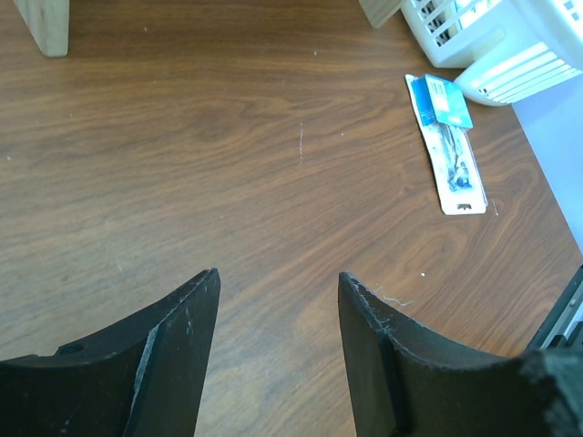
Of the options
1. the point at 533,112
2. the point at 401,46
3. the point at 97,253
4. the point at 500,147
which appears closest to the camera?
the point at 97,253

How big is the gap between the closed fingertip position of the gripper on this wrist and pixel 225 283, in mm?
126

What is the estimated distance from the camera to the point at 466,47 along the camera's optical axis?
476 mm

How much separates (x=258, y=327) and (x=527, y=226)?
49.3 cm

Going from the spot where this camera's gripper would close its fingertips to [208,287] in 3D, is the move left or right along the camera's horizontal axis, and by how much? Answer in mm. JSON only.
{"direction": "left", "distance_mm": 24}

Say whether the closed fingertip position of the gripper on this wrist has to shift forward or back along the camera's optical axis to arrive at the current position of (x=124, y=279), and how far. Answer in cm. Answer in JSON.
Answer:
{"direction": "forward", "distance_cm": 8.0}

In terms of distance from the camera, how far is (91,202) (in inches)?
9.06

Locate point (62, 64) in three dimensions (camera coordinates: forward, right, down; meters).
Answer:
(0.244, -0.163, -0.109)

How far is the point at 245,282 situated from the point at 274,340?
0.050 metres

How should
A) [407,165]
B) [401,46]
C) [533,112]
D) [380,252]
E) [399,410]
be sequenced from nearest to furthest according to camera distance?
[399,410] < [380,252] < [407,165] < [401,46] < [533,112]

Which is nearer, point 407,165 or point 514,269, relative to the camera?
point 407,165

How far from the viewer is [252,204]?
0.295 meters

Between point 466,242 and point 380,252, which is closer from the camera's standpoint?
point 380,252

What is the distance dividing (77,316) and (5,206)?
0.252 ft

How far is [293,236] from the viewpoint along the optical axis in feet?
1.014

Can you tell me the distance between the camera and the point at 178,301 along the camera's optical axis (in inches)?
4.14

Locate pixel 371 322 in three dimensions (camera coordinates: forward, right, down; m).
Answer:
(0.091, 0.019, 0.026)

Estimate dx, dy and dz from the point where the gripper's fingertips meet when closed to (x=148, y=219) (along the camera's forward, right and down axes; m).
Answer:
(0.099, -0.095, -0.026)

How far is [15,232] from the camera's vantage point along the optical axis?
0.670 ft

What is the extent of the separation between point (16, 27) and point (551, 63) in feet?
1.855

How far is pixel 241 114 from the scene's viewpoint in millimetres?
315

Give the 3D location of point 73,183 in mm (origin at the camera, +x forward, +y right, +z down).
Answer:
(227, -145, -25)

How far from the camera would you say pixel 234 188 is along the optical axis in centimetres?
29.0

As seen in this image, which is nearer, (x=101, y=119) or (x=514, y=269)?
(x=101, y=119)

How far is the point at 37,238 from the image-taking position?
0.686 feet

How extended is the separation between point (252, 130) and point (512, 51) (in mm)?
368

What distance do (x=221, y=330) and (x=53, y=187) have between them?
0.473 ft
